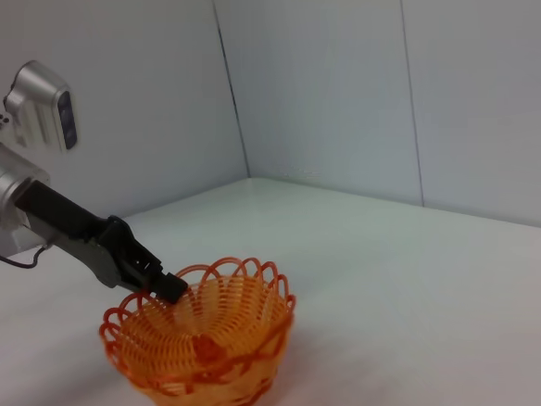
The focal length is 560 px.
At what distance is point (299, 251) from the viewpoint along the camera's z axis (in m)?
0.554

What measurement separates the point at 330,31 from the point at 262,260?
0.298 m

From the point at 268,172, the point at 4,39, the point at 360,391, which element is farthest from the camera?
the point at 268,172

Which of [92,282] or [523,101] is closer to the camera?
[523,101]

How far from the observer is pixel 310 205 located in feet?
2.329

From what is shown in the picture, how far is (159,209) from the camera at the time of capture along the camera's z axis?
0.842 m

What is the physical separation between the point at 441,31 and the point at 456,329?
298 mm

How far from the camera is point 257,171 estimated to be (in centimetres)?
93.5

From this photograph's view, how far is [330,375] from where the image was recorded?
1.114 ft

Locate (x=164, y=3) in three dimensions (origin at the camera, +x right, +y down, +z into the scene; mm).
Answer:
(-161, -303, 856)

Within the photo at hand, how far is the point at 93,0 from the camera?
0.802 meters

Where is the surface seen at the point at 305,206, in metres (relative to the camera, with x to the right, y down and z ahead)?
(0.044, 0.004, 0.710)

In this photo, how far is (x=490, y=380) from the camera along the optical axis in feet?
1.005

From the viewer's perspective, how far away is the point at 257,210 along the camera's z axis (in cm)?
73.5

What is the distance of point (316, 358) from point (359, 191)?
383 mm

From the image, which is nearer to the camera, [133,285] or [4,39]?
[133,285]

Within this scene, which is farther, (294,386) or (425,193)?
(425,193)

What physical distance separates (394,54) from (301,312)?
12.24 inches

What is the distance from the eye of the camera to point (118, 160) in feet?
2.796

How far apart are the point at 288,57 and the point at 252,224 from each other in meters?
0.245

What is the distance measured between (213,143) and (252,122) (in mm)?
78

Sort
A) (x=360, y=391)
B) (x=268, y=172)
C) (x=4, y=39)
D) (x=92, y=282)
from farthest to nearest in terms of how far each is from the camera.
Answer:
(x=268, y=172)
(x=4, y=39)
(x=92, y=282)
(x=360, y=391)

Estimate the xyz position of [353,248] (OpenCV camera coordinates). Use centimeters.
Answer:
(7.9, 4.4, 53.4)
